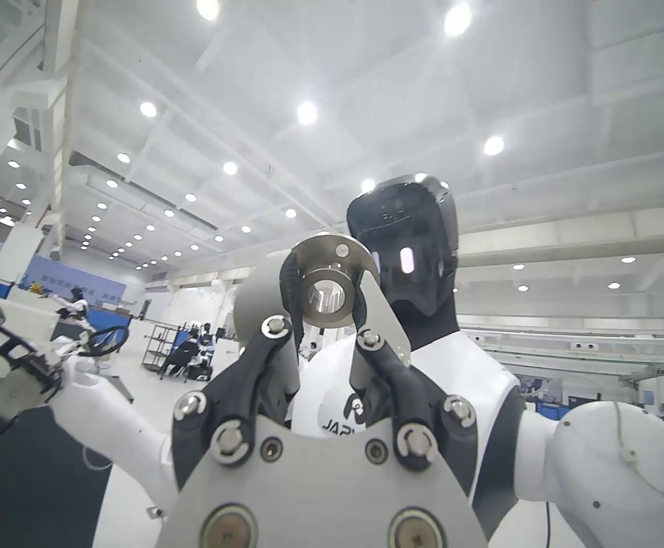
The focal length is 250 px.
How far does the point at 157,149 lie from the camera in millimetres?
4456

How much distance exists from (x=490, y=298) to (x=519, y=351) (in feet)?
4.349

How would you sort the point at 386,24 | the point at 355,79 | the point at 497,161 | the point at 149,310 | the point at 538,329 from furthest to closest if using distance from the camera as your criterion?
1. the point at 149,310
2. the point at 538,329
3. the point at 497,161
4. the point at 355,79
5. the point at 386,24

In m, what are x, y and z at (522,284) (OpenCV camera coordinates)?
(4.049, 0.147, 4.903)

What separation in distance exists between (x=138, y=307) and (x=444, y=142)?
781.0 centimetres

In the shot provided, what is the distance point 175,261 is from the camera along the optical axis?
7.416m

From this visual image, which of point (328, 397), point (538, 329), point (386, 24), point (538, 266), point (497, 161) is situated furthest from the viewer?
point (538, 329)

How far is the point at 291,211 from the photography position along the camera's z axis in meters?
5.433

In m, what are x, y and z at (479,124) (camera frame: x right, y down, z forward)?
(2.014, -1.979, 3.074)

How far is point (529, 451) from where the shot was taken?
0.231 meters

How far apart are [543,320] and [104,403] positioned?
6.941 metres

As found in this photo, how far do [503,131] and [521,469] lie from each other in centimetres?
411.9

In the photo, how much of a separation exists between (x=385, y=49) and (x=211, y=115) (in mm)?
2546

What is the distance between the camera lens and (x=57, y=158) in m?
4.804

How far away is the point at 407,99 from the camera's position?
9.887ft

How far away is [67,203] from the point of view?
6165 mm

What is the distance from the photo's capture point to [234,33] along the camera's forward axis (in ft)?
8.671

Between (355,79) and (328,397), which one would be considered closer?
(328,397)

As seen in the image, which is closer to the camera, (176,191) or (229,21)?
(229,21)

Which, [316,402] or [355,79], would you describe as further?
[355,79]

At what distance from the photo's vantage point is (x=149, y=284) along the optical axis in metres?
6.847

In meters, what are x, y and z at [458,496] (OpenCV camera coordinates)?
(0.030, 0.049, 0.052)

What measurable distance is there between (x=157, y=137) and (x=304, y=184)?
2.713 metres
